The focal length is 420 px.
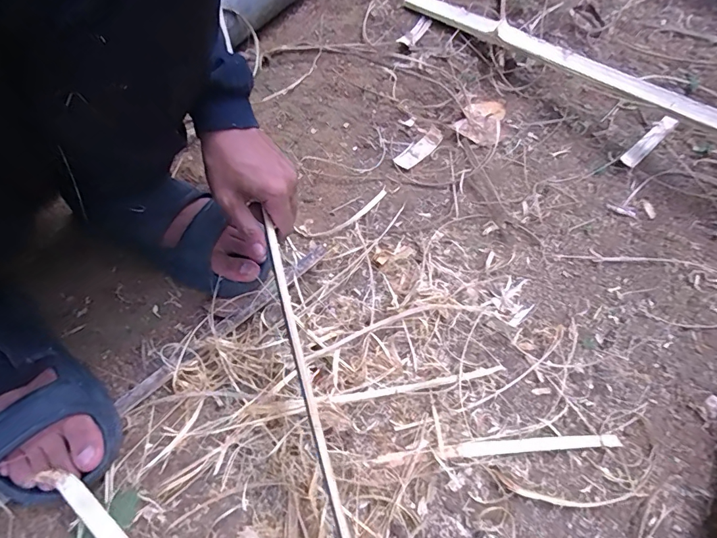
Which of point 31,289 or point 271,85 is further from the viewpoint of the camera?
point 271,85

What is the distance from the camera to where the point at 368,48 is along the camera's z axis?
754 millimetres

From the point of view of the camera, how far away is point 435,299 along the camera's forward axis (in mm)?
525

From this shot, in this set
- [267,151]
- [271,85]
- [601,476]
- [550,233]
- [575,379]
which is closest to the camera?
[267,151]

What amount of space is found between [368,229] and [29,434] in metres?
0.424

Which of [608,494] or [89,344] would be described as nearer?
[608,494]

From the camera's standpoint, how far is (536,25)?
81.2cm

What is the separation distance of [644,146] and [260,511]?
0.739 metres

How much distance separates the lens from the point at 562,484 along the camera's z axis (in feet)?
1.458

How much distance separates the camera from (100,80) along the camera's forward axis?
10.34 inches

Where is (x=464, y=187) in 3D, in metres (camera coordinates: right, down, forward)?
(0.157, -0.121, 0.629)

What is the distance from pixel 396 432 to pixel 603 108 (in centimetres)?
63.4

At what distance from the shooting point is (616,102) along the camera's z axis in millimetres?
705

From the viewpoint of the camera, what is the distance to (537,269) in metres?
0.565

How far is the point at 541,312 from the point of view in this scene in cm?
52.9

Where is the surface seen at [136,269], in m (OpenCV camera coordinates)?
(-0.277, 0.001, 0.529)

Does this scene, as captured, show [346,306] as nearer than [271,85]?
Yes

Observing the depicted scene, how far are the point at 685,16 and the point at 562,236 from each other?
59.2cm

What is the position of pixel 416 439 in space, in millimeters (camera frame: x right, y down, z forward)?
(62, 182, 454)

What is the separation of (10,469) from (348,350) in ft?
1.126

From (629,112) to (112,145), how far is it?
0.765 metres

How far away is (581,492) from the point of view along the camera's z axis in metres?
0.442

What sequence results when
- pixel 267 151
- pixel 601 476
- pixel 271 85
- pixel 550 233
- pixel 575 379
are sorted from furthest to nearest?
1. pixel 271 85
2. pixel 550 233
3. pixel 575 379
4. pixel 601 476
5. pixel 267 151
